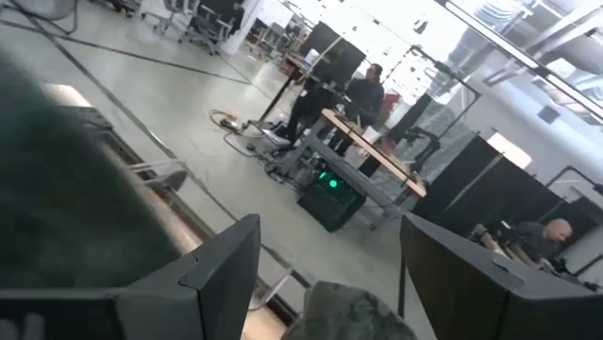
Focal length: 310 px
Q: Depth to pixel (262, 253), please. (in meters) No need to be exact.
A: 2.1m.
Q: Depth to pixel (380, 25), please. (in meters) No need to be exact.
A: 3.7m.
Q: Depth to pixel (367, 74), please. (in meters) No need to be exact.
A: 3.3m.
